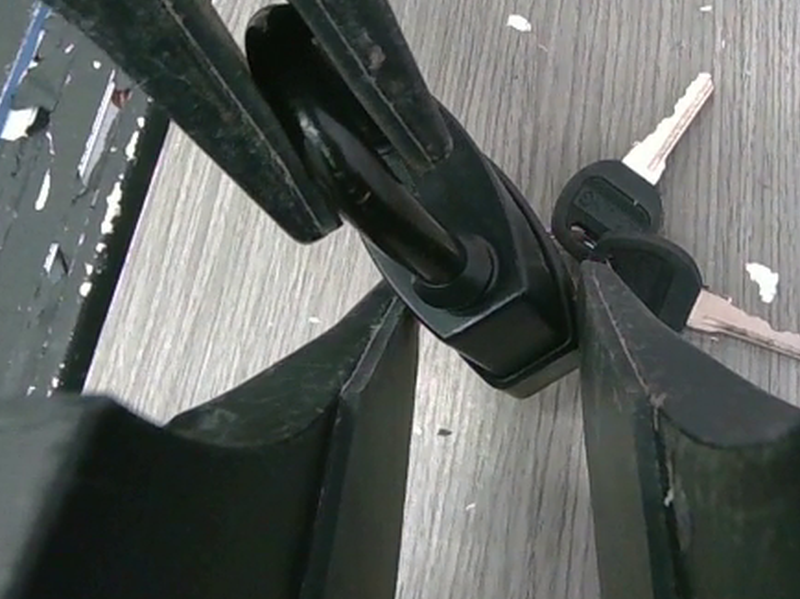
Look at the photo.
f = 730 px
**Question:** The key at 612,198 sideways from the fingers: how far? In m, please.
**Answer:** Maybe 0.029 m to the right.

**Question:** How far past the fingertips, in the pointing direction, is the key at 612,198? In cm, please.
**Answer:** Still 3.8 cm.

